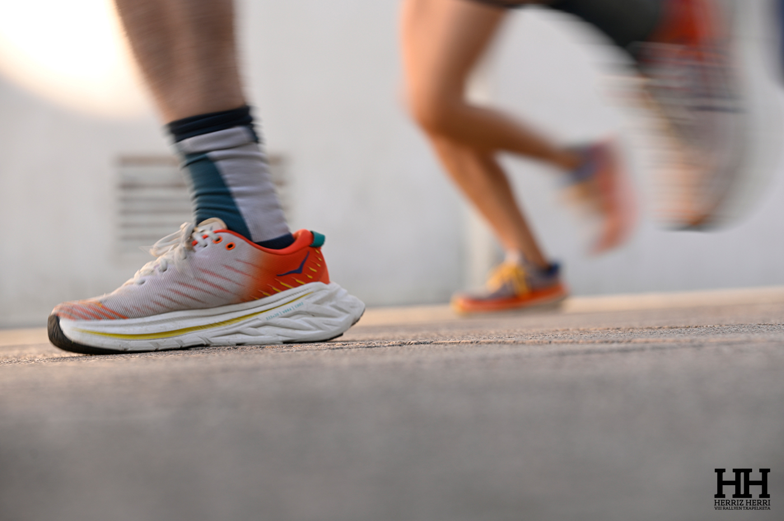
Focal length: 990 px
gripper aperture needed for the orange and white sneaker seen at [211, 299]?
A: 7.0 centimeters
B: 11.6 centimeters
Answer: B
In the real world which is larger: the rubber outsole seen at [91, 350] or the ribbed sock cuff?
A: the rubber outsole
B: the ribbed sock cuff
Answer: A
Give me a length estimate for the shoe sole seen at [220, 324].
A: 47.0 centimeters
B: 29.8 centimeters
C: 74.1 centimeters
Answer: B
